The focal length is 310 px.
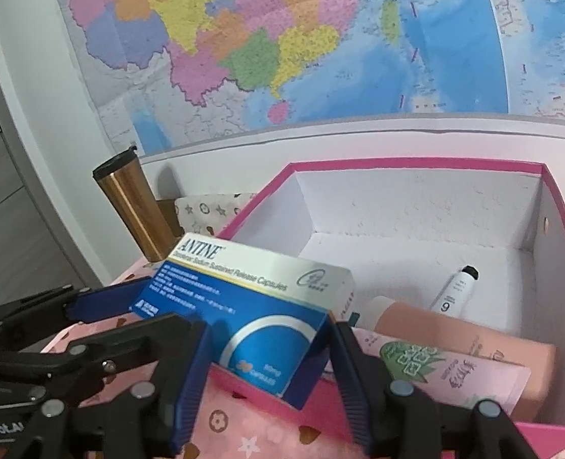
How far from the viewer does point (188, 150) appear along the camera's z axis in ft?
1.703

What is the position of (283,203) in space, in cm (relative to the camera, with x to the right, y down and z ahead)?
(0.1, -3.0, 36.1)

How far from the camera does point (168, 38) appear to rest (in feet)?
1.289

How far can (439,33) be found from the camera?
22.6 centimetres

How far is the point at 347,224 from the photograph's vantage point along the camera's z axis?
385 millimetres

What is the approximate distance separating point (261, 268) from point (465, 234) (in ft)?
0.873

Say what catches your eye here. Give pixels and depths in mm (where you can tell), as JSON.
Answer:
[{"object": "black cap", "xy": [471, 272], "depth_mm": 248}, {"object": "gold tumbler", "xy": [134, 208], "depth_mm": 468}, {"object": "open pink storage box", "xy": [560, 289]}]

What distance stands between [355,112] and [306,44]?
9.6 cm

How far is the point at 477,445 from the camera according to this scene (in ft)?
0.163

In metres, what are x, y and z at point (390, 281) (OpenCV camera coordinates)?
(0.113, 0.052, 0.308)

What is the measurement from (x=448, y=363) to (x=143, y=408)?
0.162 m

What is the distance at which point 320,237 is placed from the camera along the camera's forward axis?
1.351 feet

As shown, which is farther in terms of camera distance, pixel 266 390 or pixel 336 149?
pixel 336 149

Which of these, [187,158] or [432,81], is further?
[187,158]

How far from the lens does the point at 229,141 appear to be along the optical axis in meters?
0.457

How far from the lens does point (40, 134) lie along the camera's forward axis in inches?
36.47

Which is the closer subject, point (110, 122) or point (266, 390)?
point (266, 390)

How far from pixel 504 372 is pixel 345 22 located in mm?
331
